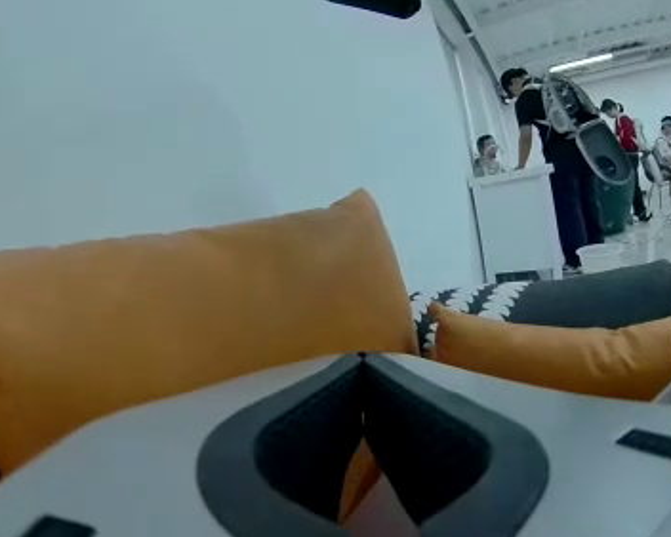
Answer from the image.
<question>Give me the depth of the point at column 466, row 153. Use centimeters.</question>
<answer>173.0 cm</answer>
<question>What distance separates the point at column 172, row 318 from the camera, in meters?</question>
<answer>0.184 m</answer>
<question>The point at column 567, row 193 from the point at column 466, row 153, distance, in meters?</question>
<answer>0.826 m</answer>
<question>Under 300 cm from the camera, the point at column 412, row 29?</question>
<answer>Yep</answer>
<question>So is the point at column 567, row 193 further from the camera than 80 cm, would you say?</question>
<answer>Yep</answer>
